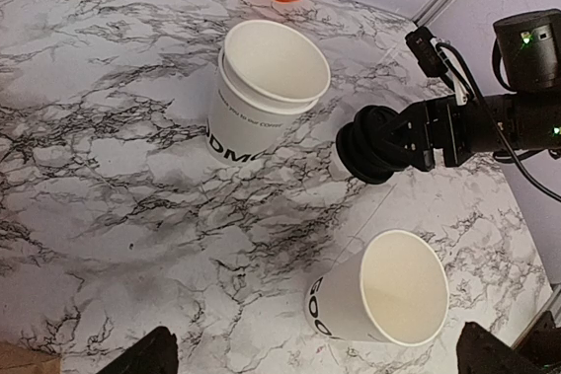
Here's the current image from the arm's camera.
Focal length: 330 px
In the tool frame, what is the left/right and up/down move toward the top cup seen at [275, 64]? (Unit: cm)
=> 3.5 cm left; 5.8 cm up
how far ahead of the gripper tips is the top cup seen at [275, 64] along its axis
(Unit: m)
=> about 0.230 m
